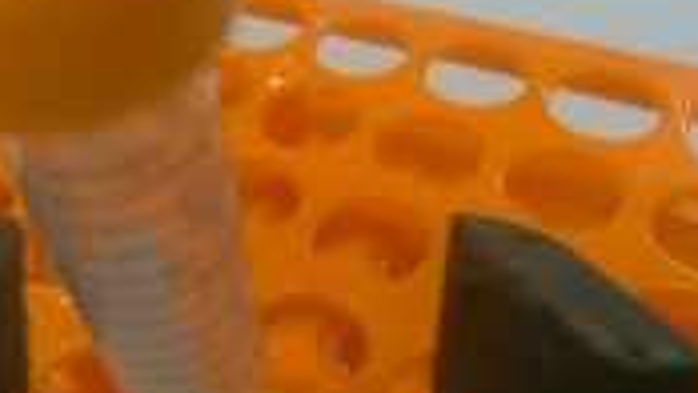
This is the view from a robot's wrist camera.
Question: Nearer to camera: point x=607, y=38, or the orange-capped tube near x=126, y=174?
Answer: the orange-capped tube near x=126, y=174

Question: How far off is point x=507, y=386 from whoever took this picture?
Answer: 86 mm

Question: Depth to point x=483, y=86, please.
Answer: 195 mm

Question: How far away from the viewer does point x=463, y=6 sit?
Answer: 272 mm

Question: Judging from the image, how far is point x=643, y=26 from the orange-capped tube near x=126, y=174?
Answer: 229 mm

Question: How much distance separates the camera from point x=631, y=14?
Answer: 266 mm

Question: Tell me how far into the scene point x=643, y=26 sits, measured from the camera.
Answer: 262 mm

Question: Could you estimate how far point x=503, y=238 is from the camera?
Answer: 95 mm

